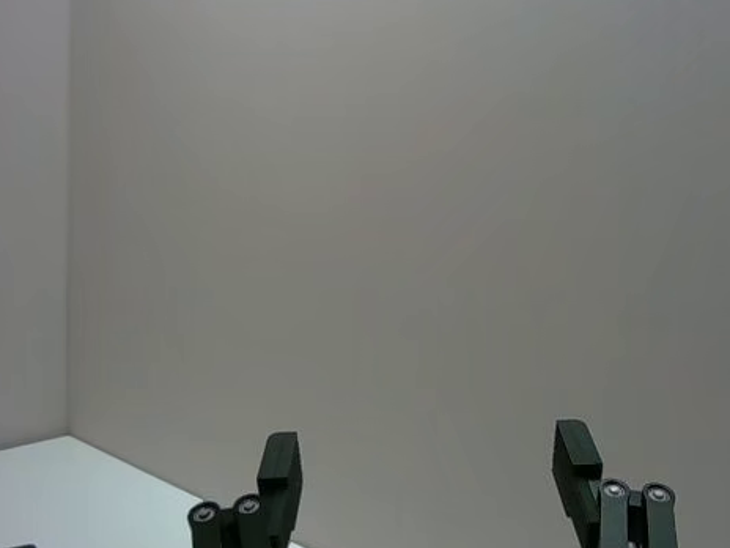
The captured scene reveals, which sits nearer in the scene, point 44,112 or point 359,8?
point 359,8

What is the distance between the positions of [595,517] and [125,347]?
2.366 feet

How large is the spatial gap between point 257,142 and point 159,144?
167 mm

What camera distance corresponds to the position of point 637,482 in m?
0.378

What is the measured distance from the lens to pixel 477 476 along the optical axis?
455 mm

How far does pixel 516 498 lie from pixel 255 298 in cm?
30.7

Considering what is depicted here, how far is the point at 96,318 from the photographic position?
81.3 cm

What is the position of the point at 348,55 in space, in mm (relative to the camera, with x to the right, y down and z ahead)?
(-13, -184, 522)

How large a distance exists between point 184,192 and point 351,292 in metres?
0.257

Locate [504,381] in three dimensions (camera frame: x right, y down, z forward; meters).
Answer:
(0.100, 0.077, 0.438)

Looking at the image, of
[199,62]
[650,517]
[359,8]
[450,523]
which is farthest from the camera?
[199,62]

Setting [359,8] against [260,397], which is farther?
[260,397]

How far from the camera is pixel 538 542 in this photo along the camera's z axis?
42.4 centimetres

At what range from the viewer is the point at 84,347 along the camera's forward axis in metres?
0.837

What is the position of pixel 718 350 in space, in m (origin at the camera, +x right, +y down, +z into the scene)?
(0.206, 0.045, 0.345)

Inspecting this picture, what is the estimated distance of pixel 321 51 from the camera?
542 millimetres

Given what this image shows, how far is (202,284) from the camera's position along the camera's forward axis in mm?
666

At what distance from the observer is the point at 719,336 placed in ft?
1.130

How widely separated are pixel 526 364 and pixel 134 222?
0.514 m

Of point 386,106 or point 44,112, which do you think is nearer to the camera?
point 386,106

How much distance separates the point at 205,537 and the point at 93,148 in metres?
0.768

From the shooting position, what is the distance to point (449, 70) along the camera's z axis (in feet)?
1.502

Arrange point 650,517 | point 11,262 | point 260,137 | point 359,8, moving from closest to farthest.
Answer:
point 650,517
point 359,8
point 260,137
point 11,262
